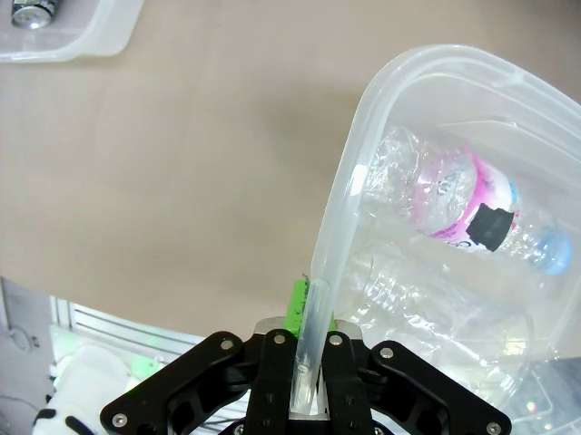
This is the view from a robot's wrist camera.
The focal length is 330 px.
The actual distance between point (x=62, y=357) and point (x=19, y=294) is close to 118.6 centimetres.
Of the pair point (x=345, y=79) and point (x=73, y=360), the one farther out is point (x=73, y=360).
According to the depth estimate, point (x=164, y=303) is 35.0 centimetres from the camera.
